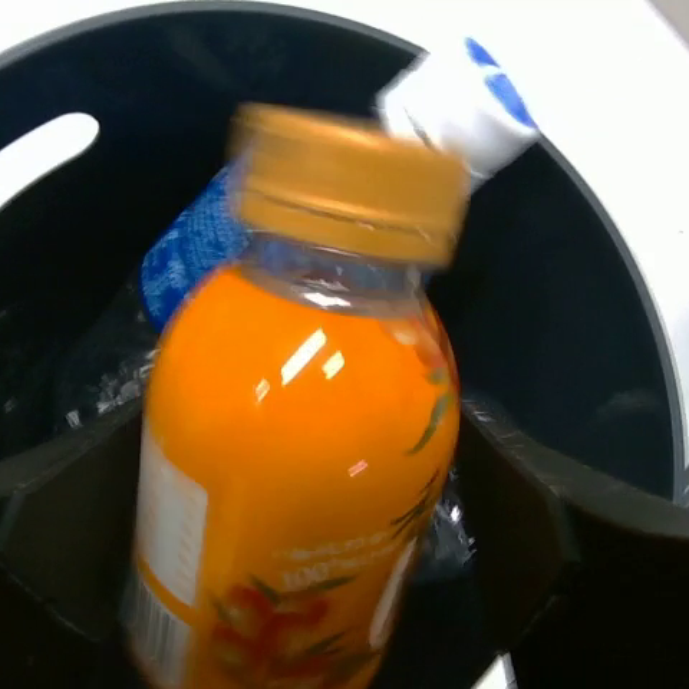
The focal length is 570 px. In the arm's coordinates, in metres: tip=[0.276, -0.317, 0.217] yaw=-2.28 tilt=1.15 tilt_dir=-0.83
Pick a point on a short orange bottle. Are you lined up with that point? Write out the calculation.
Short orange bottle: pixel (302, 412)
Spot straight below the gripper: (302, 413)
Error right in the picture ~ -0.010 m
Error up in the picture ~ -0.007 m
Picture right, in the arm's axes = (cos(yaw), sin(yaw)) = (cos(-2.28), sin(-2.28)) = (-0.651, -0.759)
Picture up, in the arm's axes = (-sin(yaw), cos(yaw)) = (0.759, -0.651)
Move = error right * picture right + error up * picture up = -0.010 * (-0.651, -0.759) + (-0.007) * (0.759, -0.651) = (0.001, 0.012) m
Goal = tip + move = (0.276, -0.317) + (0.001, 0.012) = (0.277, -0.305) m
Length of the move = sqrt(0.001**2 + 0.012**2) = 0.012 m
Lined up (within 0.02 m)? 0.012 < 0.02, so yes
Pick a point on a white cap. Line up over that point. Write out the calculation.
White cap: pixel (455, 101)
Spot straight below the gripper: (302, 413)
Error right in the picture ~ 0.019 m
Error up in the picture ~ 0.056 m
Picture right, in the arm's axes = (cos(yaw), sin(yaw)) = (cos(-2.28), sin(-2.28)) = (-0.651, -0.759)
Picture up, in the arm's axes = (-sin(yaw), cos(yaw)) = (0.759, -0.651)
Move = error right * picture right + error up * picture up = 0.019 * (-0.651, -0.759) + 0.056 * (0.759, -0.651) = (0.030, -0.051) m
Goal = tip + move = (0.276, -0.317) + (0.030, -0.051) = (0.306, -0.368) m
Length of the move = sqrt(0.030**2 + (-0.051)**2) = 0.059 m
Lined up to begin with (within 0.02 m)? 0.059 >= 0.02, so no
